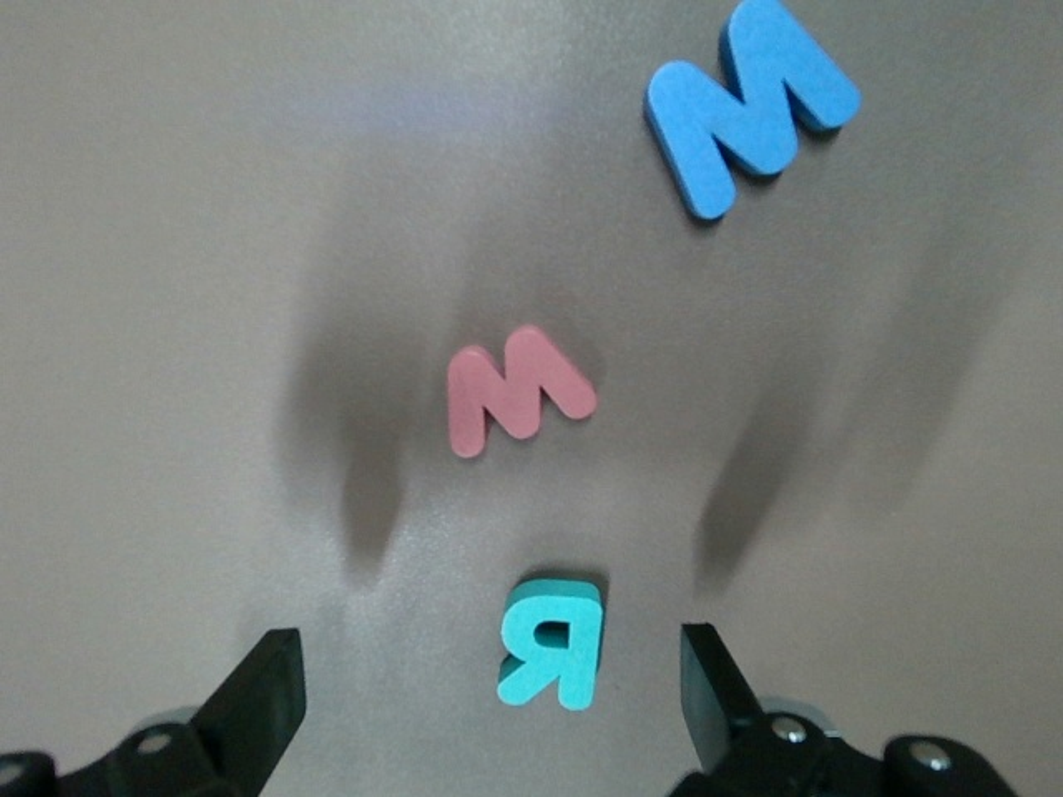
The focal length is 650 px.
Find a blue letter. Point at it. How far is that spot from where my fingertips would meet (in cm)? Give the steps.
Where the fingertips would meet: pixel (492, 635), depth ≈ 16.4 cm
Blue letter: pixel (769, 57), depth ≈ 12.8 cm
Ahead = object depth - fingertip depth = 12.8 - 16.4 = -3.6 cm
Right of the fingertips ≈ 5.8 cm
Down from the fingertips ≈ -12.9 cm
Distance = √(ahead² + right² + down²) = √((-3.6)² + 5.8² + (-12.9)²) = 14.6 cm
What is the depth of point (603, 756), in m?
0.183
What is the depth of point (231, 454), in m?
0.162
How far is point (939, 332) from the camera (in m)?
0.148
